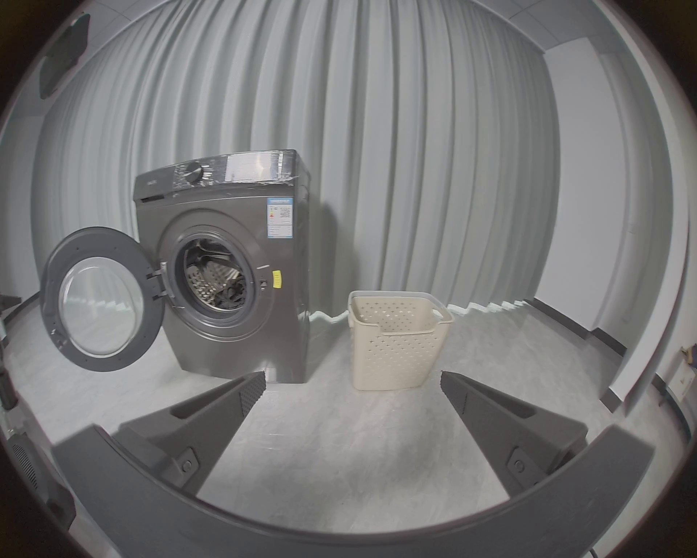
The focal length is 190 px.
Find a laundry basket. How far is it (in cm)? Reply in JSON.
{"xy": [397, 339], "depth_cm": 61.4}
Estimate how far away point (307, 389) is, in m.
0.703
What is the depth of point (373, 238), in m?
1.098
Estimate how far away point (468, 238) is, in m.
1.148
